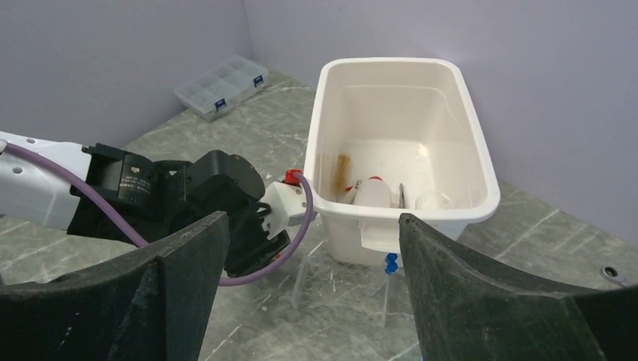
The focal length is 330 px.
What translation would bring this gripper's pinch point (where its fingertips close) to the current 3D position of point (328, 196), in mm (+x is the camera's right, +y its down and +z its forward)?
(11, 10, 378)

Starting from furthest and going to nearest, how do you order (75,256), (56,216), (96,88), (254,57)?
(254,57)
(96,88)
(75,256)
(56,216)

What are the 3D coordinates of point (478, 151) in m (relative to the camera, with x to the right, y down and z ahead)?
(0.197, -0.035, 0.416)

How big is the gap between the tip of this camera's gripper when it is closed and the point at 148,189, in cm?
22.1

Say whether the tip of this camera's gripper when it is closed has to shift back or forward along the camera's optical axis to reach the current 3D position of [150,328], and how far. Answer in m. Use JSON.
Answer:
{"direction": "back", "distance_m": 0.065}

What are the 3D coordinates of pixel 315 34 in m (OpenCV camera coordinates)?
(-0.020, -0.318, 0.715)

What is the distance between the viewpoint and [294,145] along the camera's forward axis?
70.0cm

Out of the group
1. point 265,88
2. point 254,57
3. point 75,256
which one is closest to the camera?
point 75,256

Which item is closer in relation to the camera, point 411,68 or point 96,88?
point 411,68

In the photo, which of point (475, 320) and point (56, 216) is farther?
point (56, 216)

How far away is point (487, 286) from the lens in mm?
69

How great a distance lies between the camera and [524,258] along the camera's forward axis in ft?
1.665

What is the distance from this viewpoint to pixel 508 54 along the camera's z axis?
475 millimetres

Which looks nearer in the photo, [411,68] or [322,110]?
[322,110]

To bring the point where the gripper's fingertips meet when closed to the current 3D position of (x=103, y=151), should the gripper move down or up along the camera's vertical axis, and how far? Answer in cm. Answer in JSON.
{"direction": "up", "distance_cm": 4.4}

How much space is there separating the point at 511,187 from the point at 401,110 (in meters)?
0.247

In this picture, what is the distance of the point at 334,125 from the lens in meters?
0.597

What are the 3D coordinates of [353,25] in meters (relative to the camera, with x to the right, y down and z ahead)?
(0.055, -0.300, 0.635)

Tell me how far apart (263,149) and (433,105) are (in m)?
0.352

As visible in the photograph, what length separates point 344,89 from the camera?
23.67 inches

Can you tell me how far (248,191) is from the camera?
1.047 ft

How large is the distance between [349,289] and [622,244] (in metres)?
0.441

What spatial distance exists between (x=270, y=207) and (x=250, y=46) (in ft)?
2.253

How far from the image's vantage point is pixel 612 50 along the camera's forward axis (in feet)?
1.286

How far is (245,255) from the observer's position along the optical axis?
0.388m

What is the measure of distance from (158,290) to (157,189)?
0.835 ft

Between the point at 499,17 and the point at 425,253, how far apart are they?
0.476 m
